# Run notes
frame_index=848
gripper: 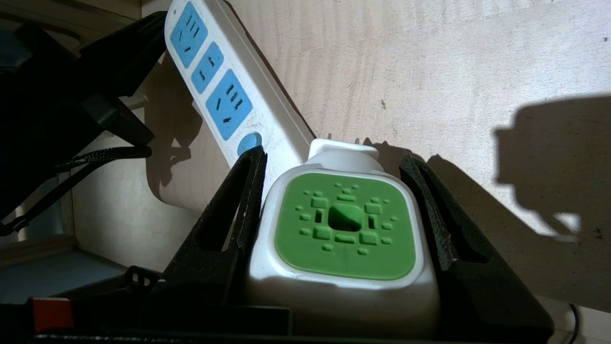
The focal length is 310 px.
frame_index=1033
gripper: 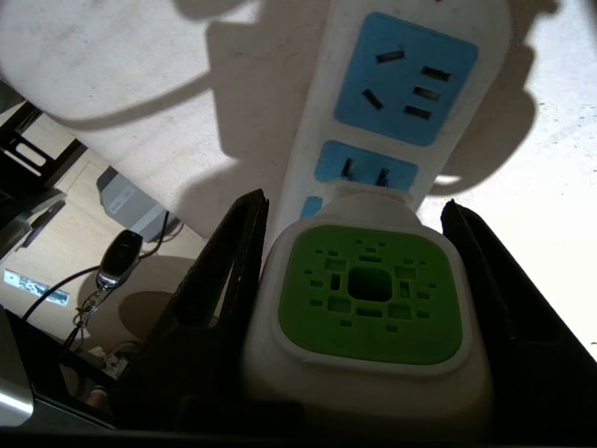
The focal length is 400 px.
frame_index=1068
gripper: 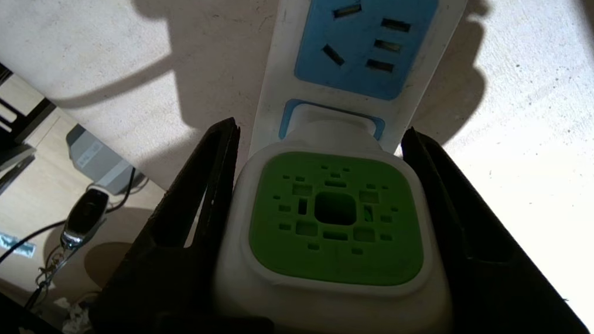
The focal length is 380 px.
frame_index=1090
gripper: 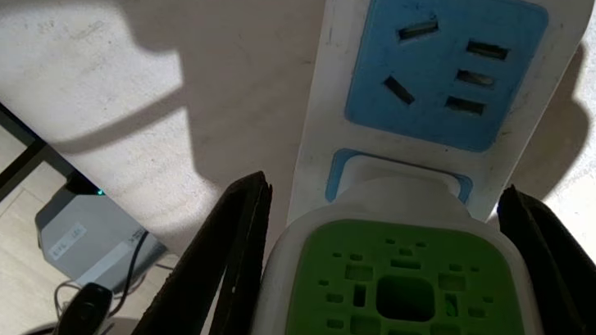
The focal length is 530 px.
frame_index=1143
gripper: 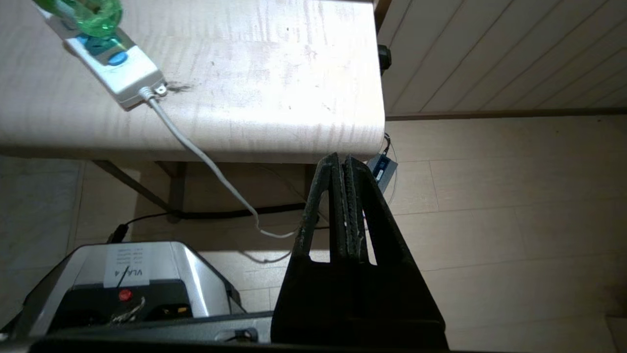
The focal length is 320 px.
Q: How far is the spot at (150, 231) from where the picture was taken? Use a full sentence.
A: The camera sees the spot at (150, 231) at a depth of 972 millimeters.
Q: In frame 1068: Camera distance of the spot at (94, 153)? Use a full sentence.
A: The range from the camera to the spot at (94, 153) is 841 millimeters.
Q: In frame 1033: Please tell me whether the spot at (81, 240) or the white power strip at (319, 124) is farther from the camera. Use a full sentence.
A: Of the spot at (81, 240) and the white power strip at (319, 124), the one with the larger depth is the spot at (81, 240).
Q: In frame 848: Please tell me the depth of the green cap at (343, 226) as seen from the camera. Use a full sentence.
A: The z-distance from the camera to the green cap at (343, 226) is 84 millimeters.
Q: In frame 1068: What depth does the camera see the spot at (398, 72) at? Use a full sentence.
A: The estimated depth of the spot at (398, 72) from the camera is 122 millimeters.
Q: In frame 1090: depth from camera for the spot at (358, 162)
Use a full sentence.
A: The distance from the camera to the spot at (358, 162) is 133 millimeters.
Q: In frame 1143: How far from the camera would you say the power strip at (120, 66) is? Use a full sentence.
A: The estimated depth of the power strip at (120, 66) from the camera is 315 millimeters.
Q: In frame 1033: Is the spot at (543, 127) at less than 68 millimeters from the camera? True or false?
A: False.
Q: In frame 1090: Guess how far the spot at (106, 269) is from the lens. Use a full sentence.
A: The spot at (106, 269) appears at a camera distance of 890 millimeters.
